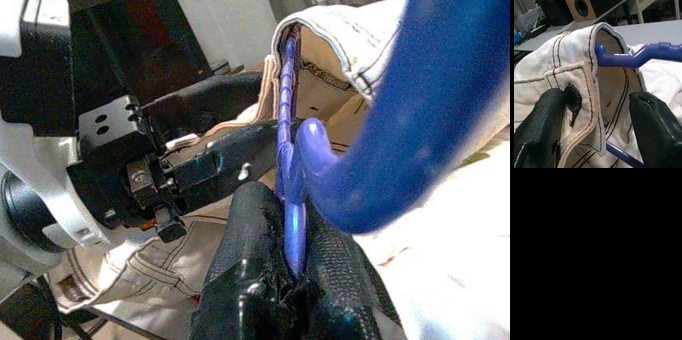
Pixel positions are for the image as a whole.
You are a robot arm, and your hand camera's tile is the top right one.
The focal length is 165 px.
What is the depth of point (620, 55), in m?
0.089
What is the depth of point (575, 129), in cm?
9.3
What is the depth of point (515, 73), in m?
0.148
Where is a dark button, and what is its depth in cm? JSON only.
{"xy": [573, 98], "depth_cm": 9.6}
